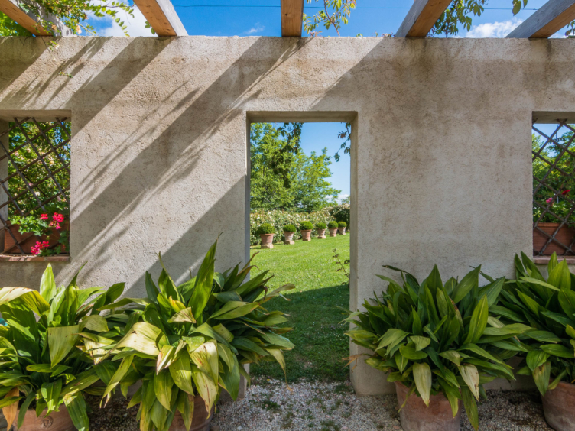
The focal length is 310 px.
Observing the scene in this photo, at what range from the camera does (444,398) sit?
1.82 metres

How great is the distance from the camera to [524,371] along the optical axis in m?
1.90

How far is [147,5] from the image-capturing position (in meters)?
1.92

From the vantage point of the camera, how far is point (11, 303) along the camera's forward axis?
177 cm

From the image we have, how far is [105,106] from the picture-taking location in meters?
2.29

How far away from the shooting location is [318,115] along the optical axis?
237 cm

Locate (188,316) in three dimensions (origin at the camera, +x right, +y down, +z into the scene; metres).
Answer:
(-0.50, 0.51, 1.57)

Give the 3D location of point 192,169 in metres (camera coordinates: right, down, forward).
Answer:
(-0.70, -0.34, 2.29)

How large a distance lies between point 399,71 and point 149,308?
231 cm

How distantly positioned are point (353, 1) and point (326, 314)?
12.2 feet

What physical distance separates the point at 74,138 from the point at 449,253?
9.57ft

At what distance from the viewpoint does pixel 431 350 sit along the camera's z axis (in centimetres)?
176

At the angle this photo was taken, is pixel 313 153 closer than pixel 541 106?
No

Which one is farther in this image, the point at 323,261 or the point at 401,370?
the point at 323,261

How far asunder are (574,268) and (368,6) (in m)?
2.88

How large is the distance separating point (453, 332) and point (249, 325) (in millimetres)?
1164

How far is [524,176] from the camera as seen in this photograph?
2301 mm

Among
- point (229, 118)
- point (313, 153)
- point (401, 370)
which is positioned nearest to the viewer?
point (401, 370)

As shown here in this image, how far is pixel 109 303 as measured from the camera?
2029mm

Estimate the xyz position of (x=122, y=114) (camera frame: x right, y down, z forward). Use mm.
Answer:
(-1219, -749, 2293)

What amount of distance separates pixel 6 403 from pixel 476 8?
4468mm

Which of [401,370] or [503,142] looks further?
[503,142]

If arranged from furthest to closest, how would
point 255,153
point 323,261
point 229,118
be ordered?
1. point 255,153
2. point 323,261
3. point 229,118
